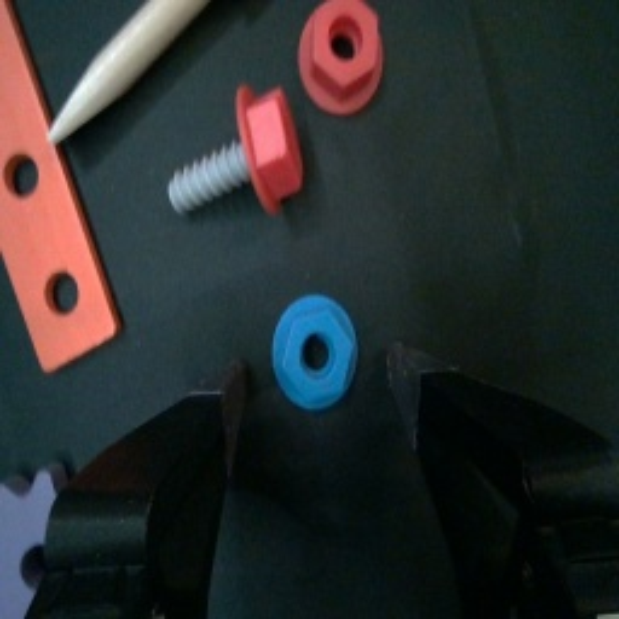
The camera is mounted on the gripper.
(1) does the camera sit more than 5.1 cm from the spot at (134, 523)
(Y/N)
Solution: Y
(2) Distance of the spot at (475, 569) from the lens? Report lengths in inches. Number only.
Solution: 3.9
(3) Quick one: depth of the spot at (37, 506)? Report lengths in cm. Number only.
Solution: 14.3
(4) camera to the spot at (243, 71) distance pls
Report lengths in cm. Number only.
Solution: 14.9
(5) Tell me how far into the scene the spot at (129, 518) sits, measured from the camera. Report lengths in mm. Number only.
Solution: 69
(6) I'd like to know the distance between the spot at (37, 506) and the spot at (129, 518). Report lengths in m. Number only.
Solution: 0.105
